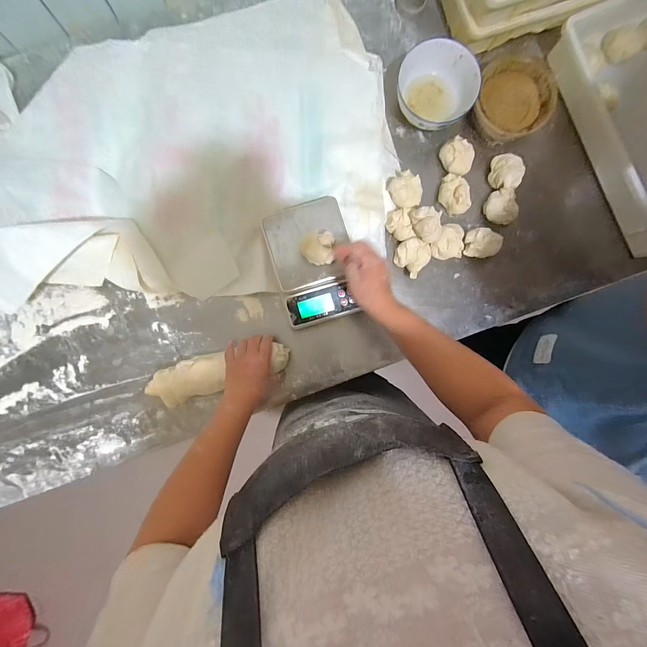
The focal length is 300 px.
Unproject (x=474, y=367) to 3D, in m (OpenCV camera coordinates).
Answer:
(0.182, 0.053, 0.362)

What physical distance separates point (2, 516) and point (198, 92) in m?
2.596

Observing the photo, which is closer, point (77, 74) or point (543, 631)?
point (543, 631)

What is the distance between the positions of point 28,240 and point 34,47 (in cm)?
44.8

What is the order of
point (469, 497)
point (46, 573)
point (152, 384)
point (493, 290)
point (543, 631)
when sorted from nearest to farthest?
point (543, 631), point (469, 497), point (152, 384), point (493, 290), point (46, 573)

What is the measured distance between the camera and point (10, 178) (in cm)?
46.1

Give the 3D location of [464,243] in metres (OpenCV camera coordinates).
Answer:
(0.272, -0.155, 0.575)

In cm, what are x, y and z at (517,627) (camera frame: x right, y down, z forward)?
(9.3, 14.7, 14.4)

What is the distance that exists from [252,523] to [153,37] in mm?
803

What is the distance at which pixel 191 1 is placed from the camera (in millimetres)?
586

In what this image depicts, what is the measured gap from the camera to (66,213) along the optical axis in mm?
509

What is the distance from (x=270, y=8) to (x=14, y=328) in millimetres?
799

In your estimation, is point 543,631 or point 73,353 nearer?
point 543,631

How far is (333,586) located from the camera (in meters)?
0.186

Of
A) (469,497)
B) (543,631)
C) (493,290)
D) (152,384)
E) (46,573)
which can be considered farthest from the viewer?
(46,573)

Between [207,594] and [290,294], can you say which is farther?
[290,294]

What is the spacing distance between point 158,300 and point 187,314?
6.2 centimetres

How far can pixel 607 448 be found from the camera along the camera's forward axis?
449mm

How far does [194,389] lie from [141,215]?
316 millimetres

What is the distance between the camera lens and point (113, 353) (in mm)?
580

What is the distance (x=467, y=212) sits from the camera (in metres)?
0.602

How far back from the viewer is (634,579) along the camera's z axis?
140 millimetres

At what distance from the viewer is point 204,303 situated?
0.577 metres
